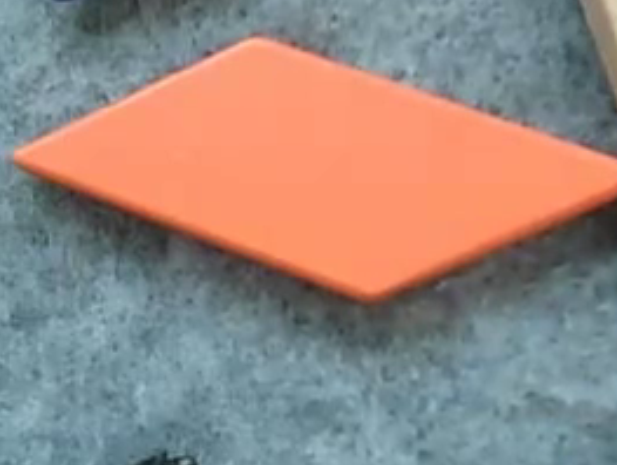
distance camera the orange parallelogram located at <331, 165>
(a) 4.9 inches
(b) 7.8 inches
a
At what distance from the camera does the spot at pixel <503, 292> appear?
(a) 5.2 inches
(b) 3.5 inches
a
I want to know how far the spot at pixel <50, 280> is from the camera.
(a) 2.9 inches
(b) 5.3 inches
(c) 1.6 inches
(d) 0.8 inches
b
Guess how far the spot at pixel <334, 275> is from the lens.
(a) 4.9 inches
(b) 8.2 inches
a
